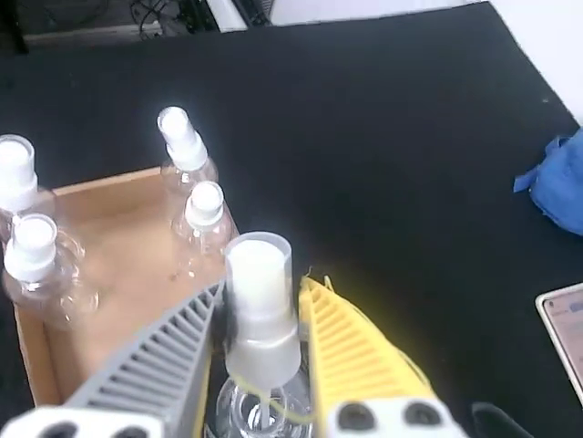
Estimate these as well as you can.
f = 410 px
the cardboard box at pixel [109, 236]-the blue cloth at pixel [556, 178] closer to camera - The cardboard box
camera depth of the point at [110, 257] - 0.38 m
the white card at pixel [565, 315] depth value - 0.42 m
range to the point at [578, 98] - 0.57 m
